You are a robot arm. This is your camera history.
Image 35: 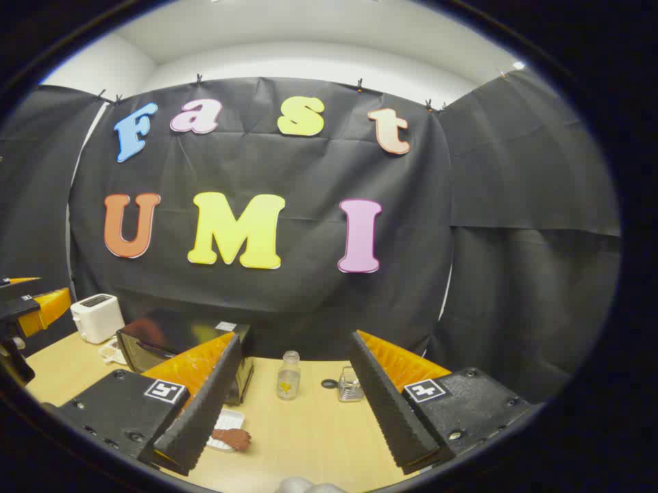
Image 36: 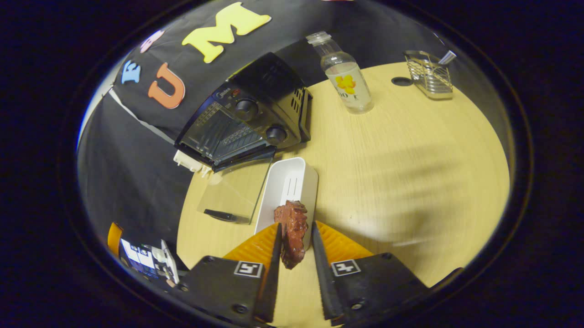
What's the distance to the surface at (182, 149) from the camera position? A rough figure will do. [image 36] The surface at (182, 149) sits about 13in away.
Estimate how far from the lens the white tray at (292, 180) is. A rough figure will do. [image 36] About 10in.
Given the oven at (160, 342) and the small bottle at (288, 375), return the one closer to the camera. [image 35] The oven is nearer.
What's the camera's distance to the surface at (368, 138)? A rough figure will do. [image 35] Roughly 32in.
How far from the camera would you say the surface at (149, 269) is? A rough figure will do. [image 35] Depth: 23in.
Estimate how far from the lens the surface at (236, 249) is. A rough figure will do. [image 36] I'd say 3in.
